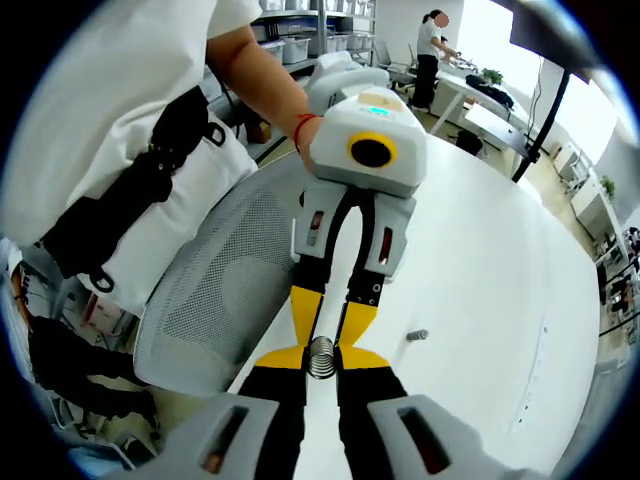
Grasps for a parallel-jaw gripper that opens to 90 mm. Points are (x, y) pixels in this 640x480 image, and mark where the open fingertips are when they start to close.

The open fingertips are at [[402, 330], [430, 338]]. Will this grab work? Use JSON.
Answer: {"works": true}

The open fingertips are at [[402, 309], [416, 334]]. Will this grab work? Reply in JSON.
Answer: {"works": false, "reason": "finger_hits_object"}

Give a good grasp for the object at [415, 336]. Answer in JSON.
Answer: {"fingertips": [[414, 324], [417, 347]]}

